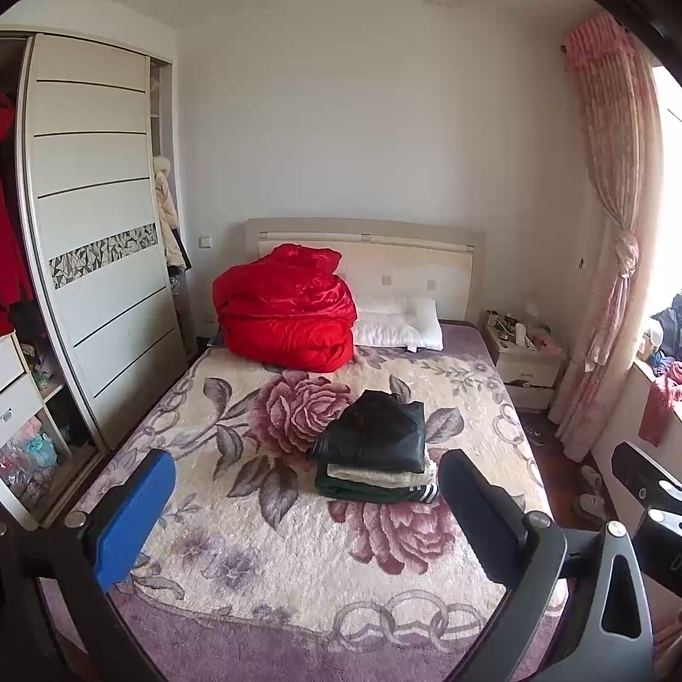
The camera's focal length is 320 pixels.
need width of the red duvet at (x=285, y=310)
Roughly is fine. 0.59 meters.
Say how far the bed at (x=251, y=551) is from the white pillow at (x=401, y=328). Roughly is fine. 1.06 meters.
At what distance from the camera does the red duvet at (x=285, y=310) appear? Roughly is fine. 1.15 meters.
